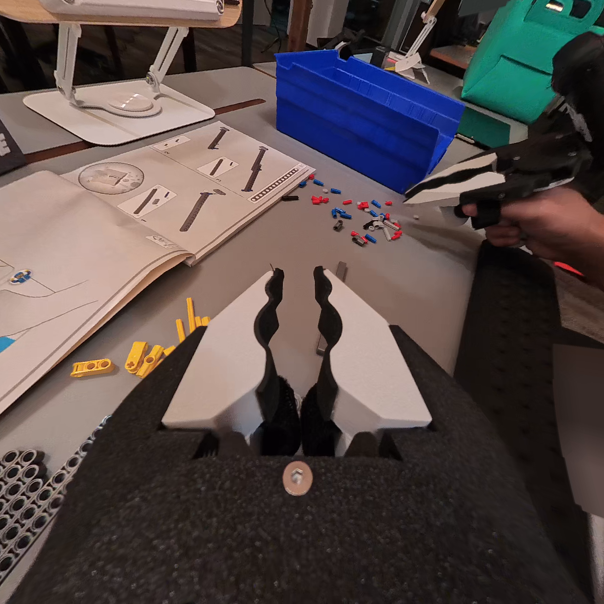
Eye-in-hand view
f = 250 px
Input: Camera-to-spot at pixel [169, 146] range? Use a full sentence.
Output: As far as I can tell, the spot at pixel [169, 146] is 0.356 m from the camera.
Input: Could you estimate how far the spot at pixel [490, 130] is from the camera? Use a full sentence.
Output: Looking through the camera, the spot at pixel [490, 130] is about 0.790 m away.
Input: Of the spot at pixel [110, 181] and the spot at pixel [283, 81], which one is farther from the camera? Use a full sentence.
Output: As for the spot at pixel [283, 81] and the spot at pixel [110, 181], the farther away is the spot at pixel [283, 81].
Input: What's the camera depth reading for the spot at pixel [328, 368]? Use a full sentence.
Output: The distance from the camera to the spot at pixel [328, 368] is 0.079 m.
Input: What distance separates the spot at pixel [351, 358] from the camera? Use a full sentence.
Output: The camera sees the spot at pixel [351, 358] at a depth of 0.082 m.
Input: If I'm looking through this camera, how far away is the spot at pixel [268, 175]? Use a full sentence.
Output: The range from the camera to the spot at pixel [268, 175] is 0.369 m.
